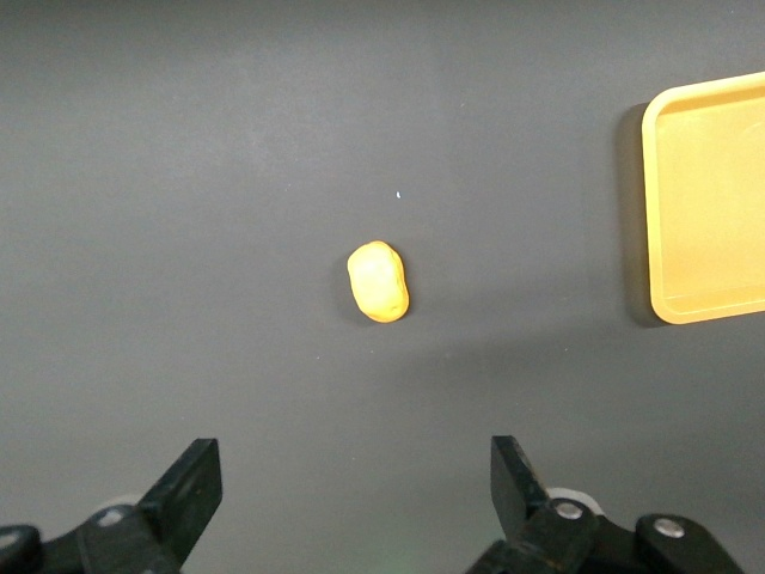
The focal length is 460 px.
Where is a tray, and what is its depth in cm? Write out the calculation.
Position in the image: (702, 128)
Edges: (703, 83), (703, 319)
Size in pixels = 319 - 83 = 236 px
Real size ≈ 26.4 cm
Distance from the camera = focal length × real size / size in pixels = 460 × 26.4 / 236 = 51.5 cm
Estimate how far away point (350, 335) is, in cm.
57.1
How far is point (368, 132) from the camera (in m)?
0.522
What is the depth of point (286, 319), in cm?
56.6
